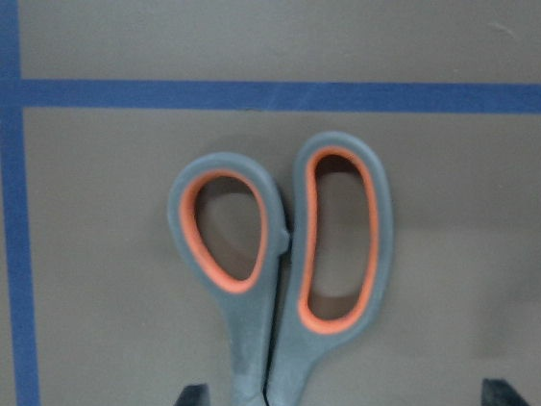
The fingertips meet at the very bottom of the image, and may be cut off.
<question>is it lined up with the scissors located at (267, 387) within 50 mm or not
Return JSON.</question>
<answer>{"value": true}</answer>
